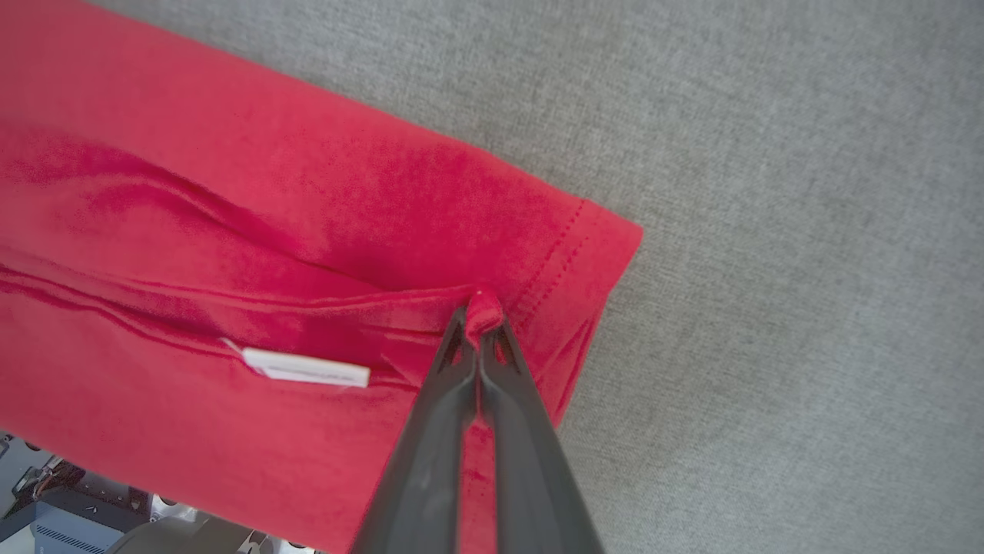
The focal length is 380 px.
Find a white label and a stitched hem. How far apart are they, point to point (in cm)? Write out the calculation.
White label: at (307, 368), depth ≈ 10.6 cm
Stitched hem: at (568, 246), depth ≈ 9.5 cm
Offset across the image ≈ 7.9 cm
Depth offset = 10.6 − 9.5 = 1.1 cm
Distance = √(offset across the image² + depth offset²) = √(7.9² + 1.1²) = 8.0 cm
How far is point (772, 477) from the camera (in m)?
0.12
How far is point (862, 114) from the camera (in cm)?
9.7
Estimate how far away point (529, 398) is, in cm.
6.9
